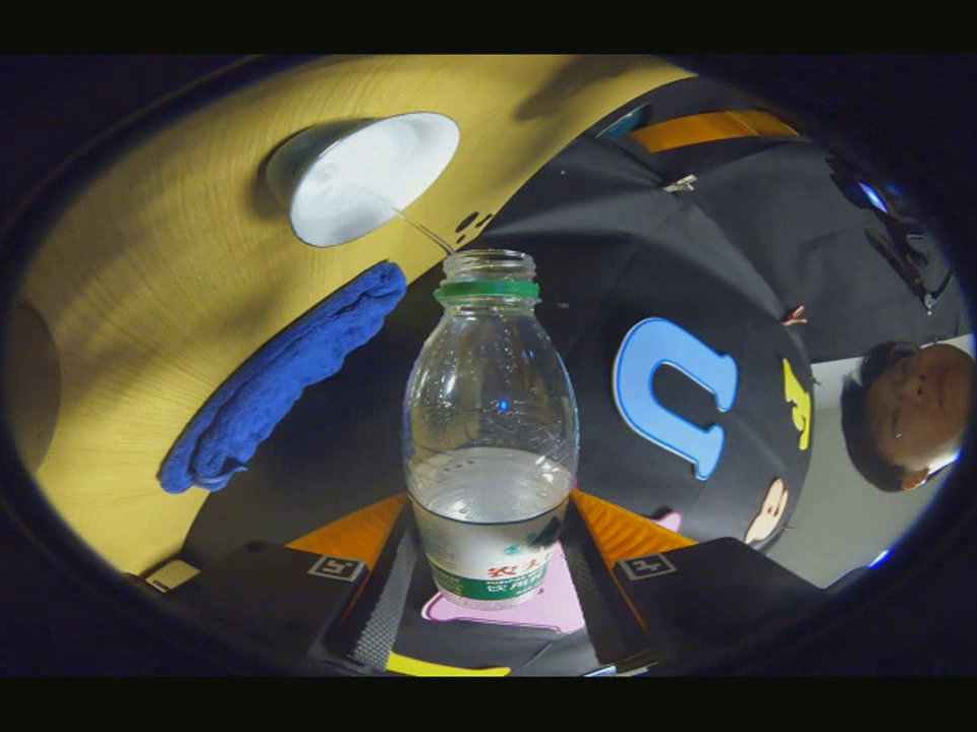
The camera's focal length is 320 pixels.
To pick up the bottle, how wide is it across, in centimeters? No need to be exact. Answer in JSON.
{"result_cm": 6}
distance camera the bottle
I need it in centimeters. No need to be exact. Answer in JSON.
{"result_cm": 10}
